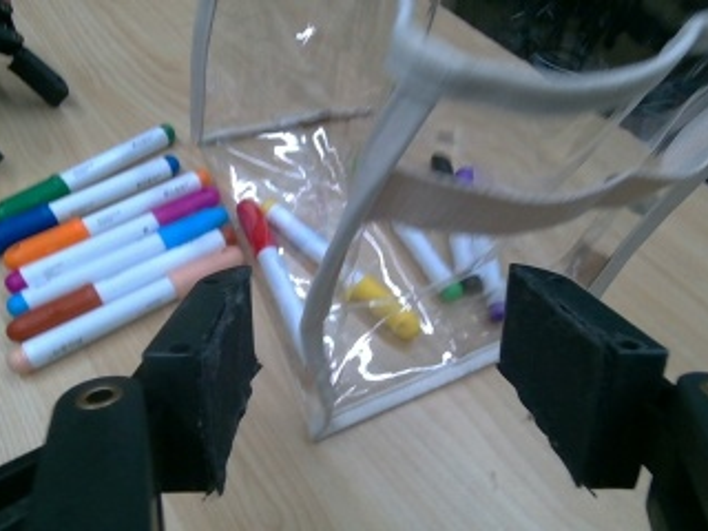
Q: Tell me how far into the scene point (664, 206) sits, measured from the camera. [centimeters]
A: ~25.5 cm.
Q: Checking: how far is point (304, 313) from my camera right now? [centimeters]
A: ~18.1 cm.
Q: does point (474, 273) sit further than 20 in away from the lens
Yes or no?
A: No.
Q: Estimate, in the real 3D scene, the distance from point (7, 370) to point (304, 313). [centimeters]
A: ~17.8 cm.
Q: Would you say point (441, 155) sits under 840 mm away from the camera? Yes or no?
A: Yes.
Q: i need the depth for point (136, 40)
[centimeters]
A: ~43.3 cm.
